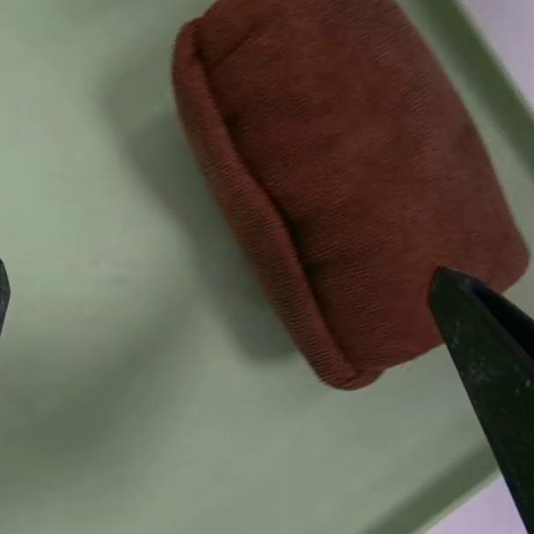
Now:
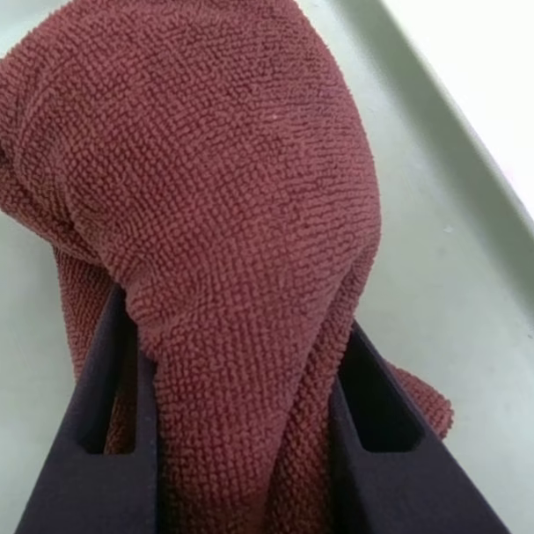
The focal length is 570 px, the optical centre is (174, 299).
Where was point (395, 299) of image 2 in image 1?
hidden
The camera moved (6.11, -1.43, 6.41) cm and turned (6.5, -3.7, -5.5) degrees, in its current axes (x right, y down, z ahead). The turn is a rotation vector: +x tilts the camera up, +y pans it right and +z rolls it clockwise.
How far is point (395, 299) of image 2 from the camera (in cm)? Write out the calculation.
Same point in image 1: hidden, so can't triangulate
Depth: about 15.6 cm
